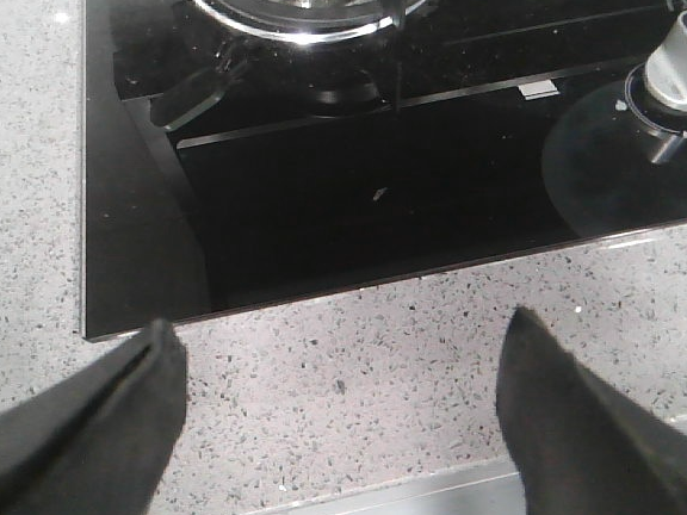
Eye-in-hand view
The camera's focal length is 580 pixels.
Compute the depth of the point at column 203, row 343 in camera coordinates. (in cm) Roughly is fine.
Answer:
27 centimeters
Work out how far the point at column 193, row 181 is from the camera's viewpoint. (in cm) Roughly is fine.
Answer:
30 centimeters
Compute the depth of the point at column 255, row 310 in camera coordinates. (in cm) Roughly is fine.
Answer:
27 centimeters
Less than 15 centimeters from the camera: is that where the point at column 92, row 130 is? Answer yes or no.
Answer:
No
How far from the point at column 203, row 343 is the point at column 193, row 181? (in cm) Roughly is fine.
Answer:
9 centimeters
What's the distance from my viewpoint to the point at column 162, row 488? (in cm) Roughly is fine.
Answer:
24 centimeters
